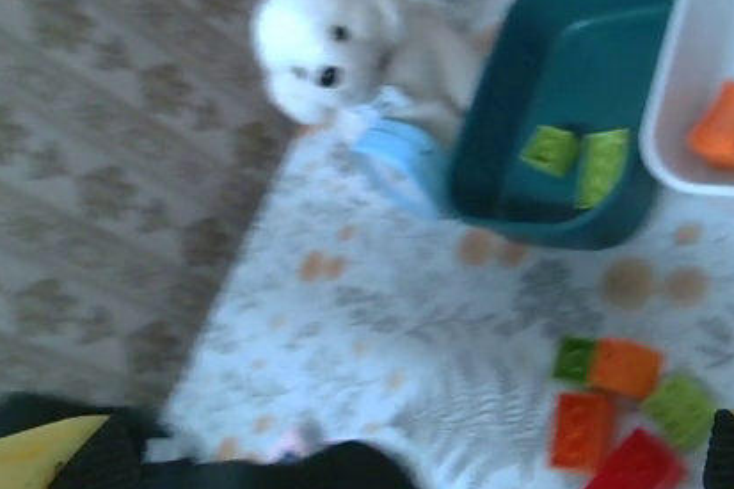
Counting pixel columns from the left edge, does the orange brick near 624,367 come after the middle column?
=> Yes.
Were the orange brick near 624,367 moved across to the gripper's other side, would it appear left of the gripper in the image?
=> Yes.
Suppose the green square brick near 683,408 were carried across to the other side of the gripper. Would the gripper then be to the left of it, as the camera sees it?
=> No.
